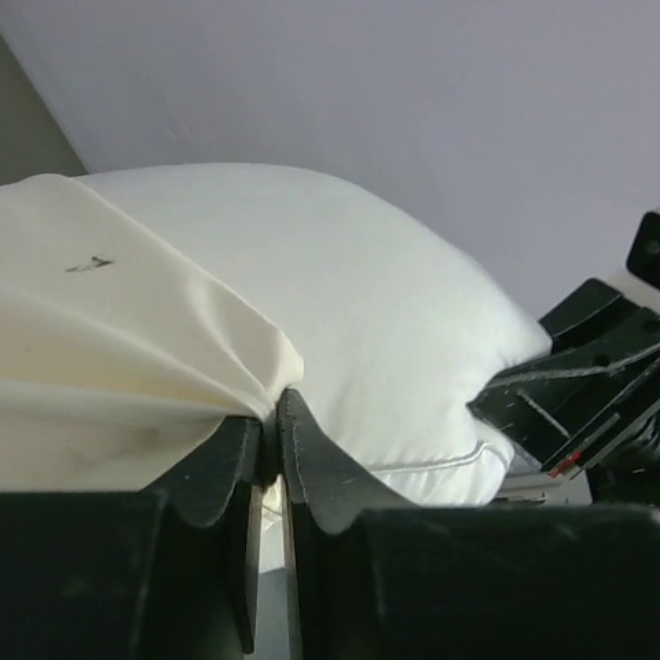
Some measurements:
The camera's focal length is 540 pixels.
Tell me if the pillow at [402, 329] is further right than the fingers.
Yes
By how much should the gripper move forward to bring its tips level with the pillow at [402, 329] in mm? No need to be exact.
61 mm
